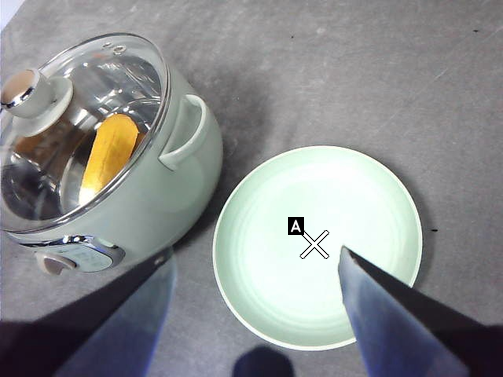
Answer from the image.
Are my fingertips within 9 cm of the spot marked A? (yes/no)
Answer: no
